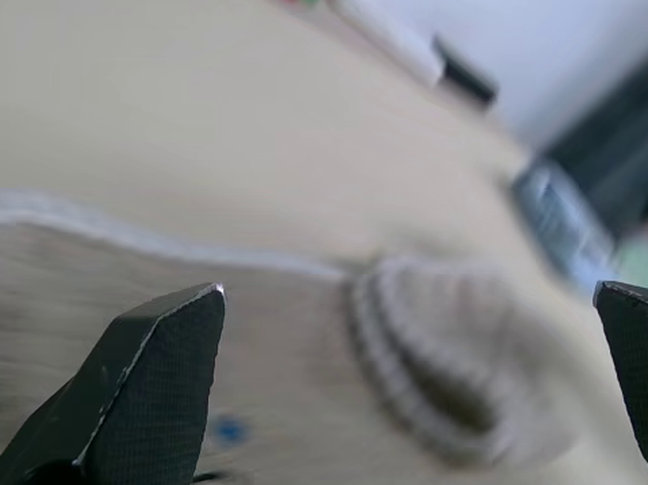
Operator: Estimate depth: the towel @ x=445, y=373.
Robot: about 23.5 cm
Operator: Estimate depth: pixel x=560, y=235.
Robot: about 58.6 cm
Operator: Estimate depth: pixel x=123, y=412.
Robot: about 6.4 cm
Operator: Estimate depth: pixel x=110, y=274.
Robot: about 18.4 cm
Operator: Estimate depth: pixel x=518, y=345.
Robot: about 31.3 cm
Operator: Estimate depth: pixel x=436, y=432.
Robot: about 22.6 cm
